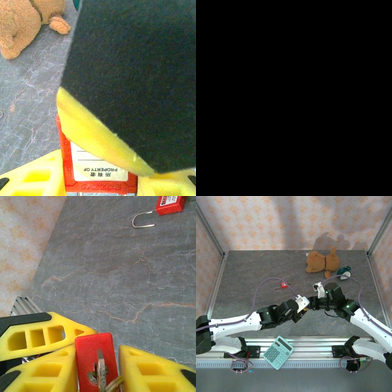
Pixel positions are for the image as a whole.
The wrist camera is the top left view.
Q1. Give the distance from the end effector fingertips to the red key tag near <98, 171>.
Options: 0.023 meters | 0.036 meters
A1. 0.023 meters

